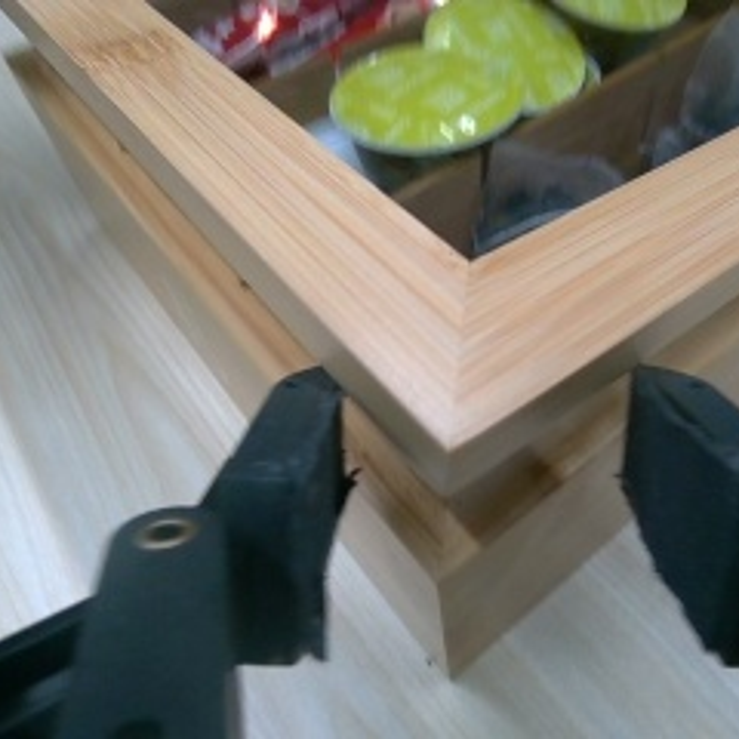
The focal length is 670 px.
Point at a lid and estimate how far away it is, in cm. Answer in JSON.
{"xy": [420, 103], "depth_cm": 17.4}
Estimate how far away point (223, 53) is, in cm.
20.9
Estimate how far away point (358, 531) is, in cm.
15.4
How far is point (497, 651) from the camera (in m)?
0.17
